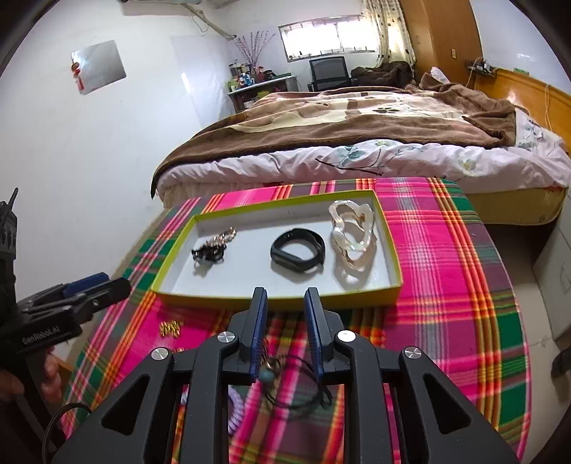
The actual distance between the point at (139, 308) and the point at (404, 136) is close to 84.4 cm.
In camera coordinates, the lilac coil at (238, 407) has a depth of 14.3 cm.
In camera coordinates, the bead pendant at (267, 374) has a depth of 15.7 cm.
Measured in 3D, the distance from the point at (172, 340) to the bead pendant at (267, 374) is 13.0 cm.
Comparing the point at (404, 136) and the point at (406, 251), the smaller distance from the camera belongs to the point at (406, 251).
The distance from the camera to the point at (172, 340) is 21.3 cm.
Relative to the camera, the point at (289, 346) sits at a depth of 18.5 cm.
The distance between the camera and the point at (197, 75) comes out to 163.6 cm.
